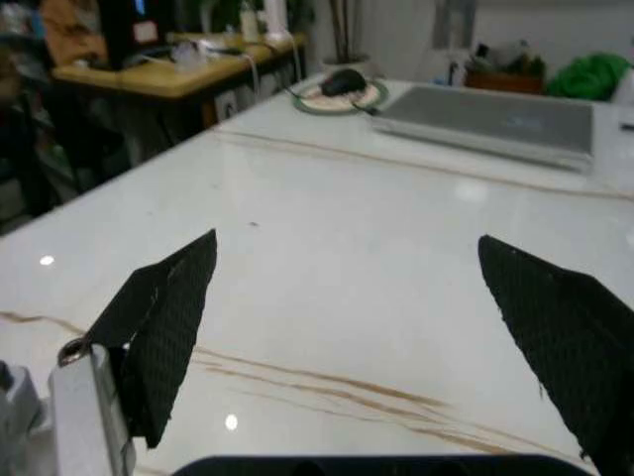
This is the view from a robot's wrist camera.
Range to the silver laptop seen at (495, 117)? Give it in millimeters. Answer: The depth is 500 millimeters.
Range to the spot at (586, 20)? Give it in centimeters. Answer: Its depth is about 161.6 centimeters.
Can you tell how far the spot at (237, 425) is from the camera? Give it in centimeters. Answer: Around 22.3 centimeters.
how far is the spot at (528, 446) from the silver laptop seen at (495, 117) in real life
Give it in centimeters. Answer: It comes to 41.9 centimeters.
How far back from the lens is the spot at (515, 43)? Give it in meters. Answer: I'd say 1.824 meters.
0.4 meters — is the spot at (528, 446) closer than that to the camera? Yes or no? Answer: Yes.
